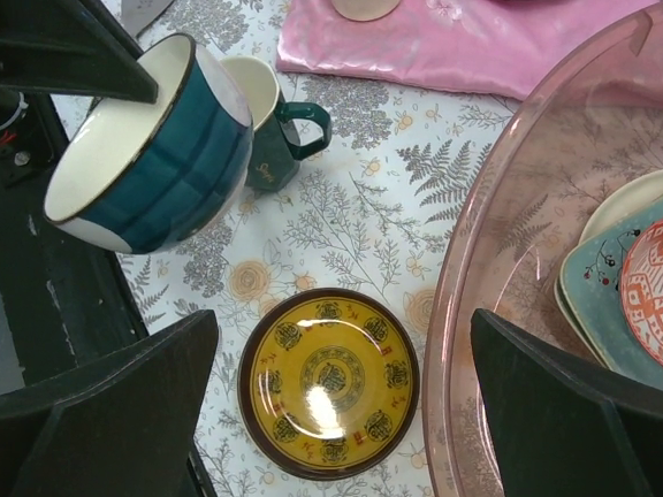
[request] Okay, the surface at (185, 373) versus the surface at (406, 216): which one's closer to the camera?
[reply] surface at (185, 373)
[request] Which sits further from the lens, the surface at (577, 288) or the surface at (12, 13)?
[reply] surface at (577, 288)
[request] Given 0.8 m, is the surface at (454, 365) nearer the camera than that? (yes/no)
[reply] Yes.
